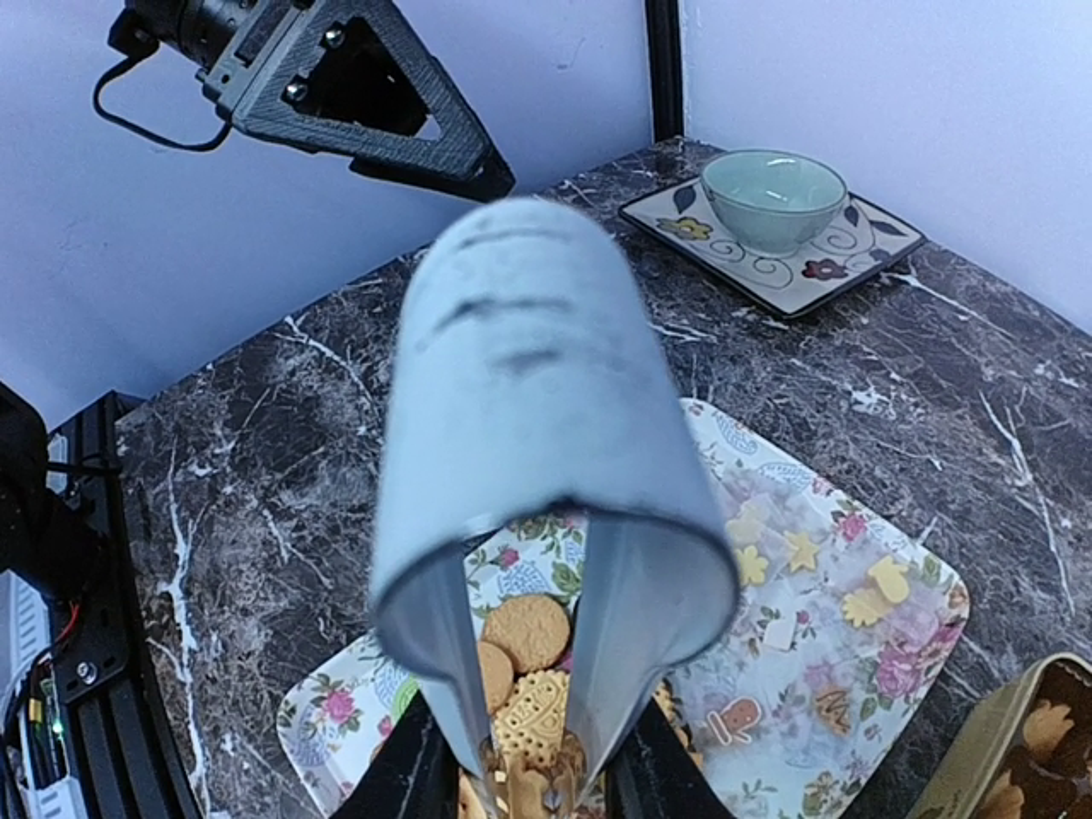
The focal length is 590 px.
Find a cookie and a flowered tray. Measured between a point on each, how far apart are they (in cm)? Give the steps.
Cookie: pixel (529, 627), depth ≈ 26.6 cm
Flowered tray: pixel (843, 635), depth ≈ 24.0 cm
Difference in the image plane ≈ 15.1 cm
Depth difference = 26.6 − 24.0 = 2.6 cm
Straight-line distance = √(difference in the image plane² + depth difference²) = √(15.1² + 2.6²) = 15.3 cm
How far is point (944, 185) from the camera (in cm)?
43.5
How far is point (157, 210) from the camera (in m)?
0.416
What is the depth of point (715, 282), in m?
0.443
